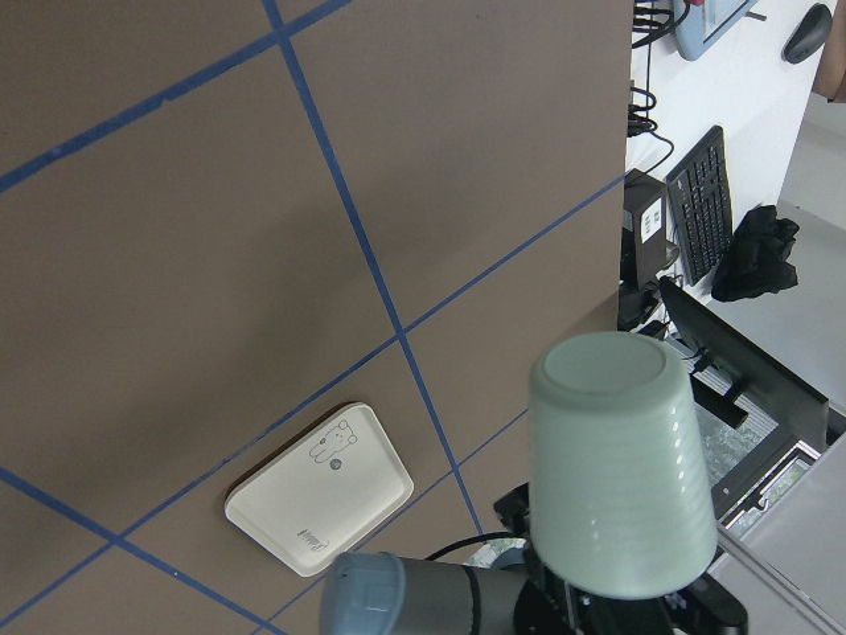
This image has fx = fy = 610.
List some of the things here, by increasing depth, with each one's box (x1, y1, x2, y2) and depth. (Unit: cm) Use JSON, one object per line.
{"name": "white plastic box", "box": [225, 403, 414, 577], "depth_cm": 87.5}
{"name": "black computer monitor", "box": [660, 278, 829, 452], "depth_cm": 104.3}
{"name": "black box", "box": [620, 169, 668, 288], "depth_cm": 110.0}
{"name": "black computer mouse", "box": [783, 4, 833, 64], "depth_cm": 111.3}
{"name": "black keyboard", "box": [666, 126, 732, 284], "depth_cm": 125.5}
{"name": "black plastic bag", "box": [711, 205, 800, 302], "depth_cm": 149.5}

